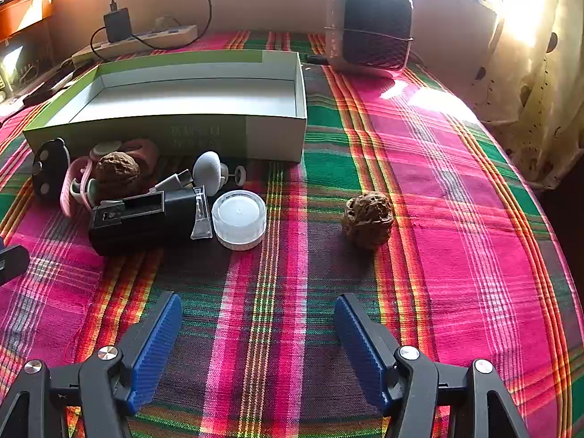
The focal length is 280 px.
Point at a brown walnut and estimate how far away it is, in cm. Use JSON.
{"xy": [366, 222], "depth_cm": 12.4}
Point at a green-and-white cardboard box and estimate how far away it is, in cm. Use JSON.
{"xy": [226, 102], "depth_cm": 23.8}
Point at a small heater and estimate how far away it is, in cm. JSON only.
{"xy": [369, 39], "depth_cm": 26.0}
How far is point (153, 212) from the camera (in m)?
0.128
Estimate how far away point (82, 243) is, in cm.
14.3
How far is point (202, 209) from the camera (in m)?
0.133
